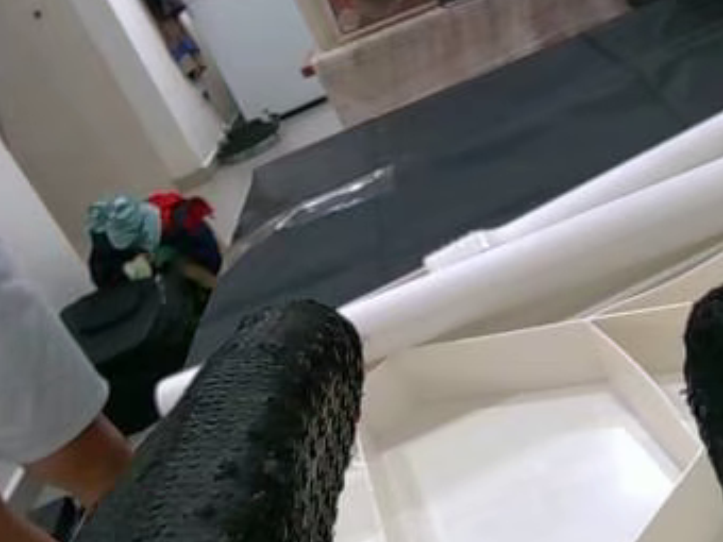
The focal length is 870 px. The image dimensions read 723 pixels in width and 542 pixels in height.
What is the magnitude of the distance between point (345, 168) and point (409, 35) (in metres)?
0.538

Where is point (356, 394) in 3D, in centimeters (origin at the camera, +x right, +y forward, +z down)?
(0.0, 10.6, 1.5)

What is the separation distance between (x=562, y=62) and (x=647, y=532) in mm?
599

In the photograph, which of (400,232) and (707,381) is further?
(400,232)

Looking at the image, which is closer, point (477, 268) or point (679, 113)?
point (477, 268)

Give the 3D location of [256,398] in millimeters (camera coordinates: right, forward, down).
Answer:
(-9, 79, 11)

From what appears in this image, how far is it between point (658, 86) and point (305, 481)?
24.77 inches

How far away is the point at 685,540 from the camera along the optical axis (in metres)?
0.261

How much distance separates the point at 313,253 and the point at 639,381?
33.9cm

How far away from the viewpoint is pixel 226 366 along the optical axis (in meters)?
0.085

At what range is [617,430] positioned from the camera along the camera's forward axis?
1.120ft

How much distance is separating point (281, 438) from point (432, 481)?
11.93 inches

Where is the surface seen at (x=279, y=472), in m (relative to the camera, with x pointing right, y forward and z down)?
(-0.006, 0.073, 0.016)

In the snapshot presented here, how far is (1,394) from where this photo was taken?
0.998 m

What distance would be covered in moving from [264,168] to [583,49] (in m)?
0.344

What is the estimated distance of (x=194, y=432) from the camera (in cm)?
7.4

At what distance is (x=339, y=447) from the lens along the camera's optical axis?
0.322ft

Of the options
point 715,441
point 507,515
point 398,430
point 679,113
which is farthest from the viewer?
point 679,113

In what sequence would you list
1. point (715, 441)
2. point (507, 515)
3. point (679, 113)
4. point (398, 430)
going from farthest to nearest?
point (679, 113)
point (398, 430)
point (507, 515)
point (715, 441)

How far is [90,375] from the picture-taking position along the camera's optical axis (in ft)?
3.474

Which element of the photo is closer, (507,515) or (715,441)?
(715,441)

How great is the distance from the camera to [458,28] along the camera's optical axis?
1243 mm

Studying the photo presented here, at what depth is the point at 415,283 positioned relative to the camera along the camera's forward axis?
0.407 meters
